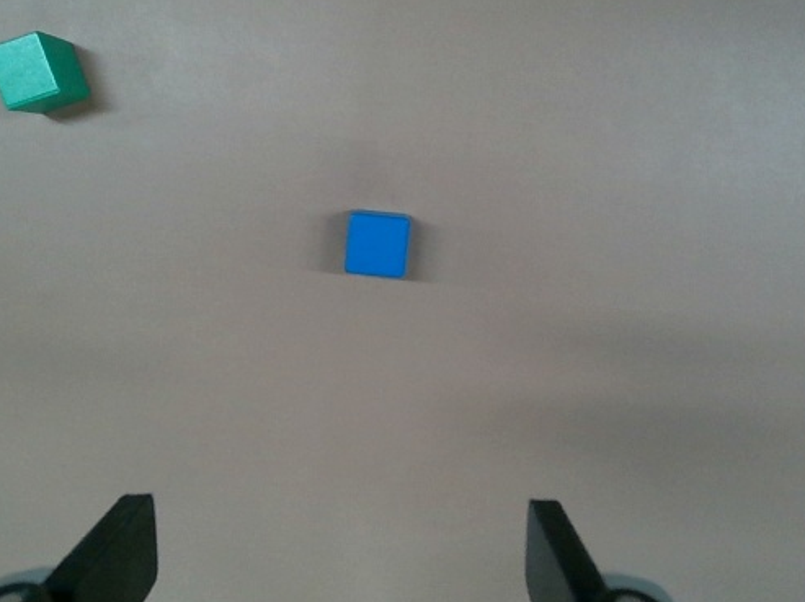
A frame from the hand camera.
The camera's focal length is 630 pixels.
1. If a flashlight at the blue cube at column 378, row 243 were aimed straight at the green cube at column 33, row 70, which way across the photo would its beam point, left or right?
Left.
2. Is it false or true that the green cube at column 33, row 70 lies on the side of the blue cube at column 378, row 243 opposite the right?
True.
